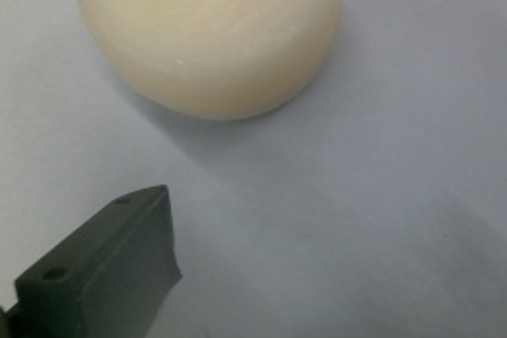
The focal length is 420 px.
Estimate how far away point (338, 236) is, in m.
0.13
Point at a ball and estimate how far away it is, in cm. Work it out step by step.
Location: (210, 24)
Edge pixels: (92, 33), (337, 33)
Size in pixels = 337 − 92 = 245 px
Physical size ≈ 5.9 cm
Depth = focal length × physical size / size in pixels = 420 × 5.9 / 245 = 10.1 cm
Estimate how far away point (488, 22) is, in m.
0.13
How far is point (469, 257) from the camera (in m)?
0.13
